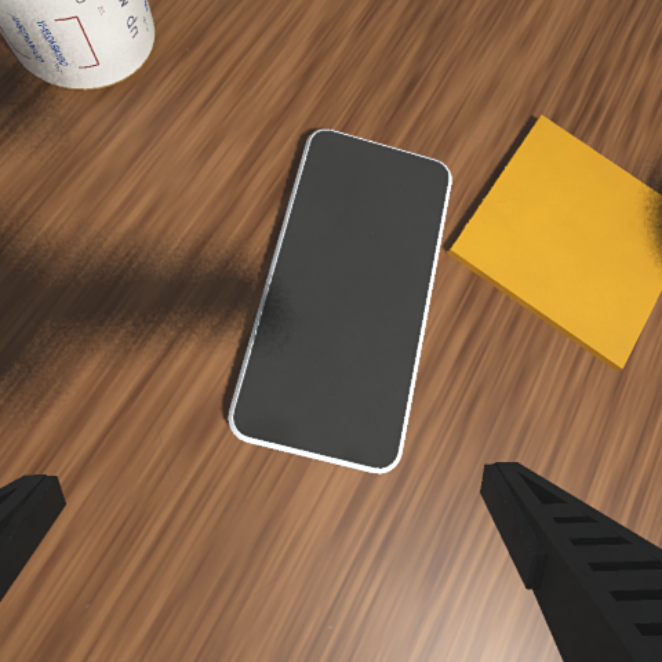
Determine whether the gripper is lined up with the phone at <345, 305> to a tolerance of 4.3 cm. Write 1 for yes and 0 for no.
1
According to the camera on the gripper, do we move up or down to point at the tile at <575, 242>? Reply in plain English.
Nudge it up.
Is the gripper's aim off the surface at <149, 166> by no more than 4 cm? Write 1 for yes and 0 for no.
0
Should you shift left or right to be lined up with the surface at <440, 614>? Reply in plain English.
From what I can see, right.
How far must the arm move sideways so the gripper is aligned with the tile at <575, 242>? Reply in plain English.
Around 13.8 cm to the right.
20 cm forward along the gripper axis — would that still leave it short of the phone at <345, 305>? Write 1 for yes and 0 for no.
0
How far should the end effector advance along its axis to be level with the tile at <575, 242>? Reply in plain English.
About 14.0 cm, forward only.
